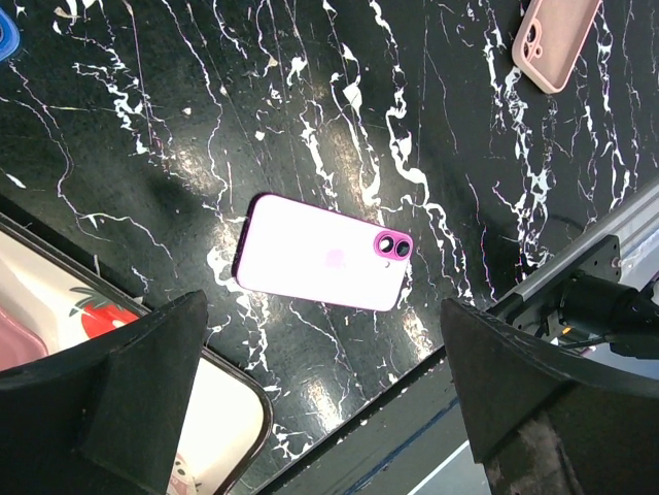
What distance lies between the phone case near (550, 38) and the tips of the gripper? 38.2 cm
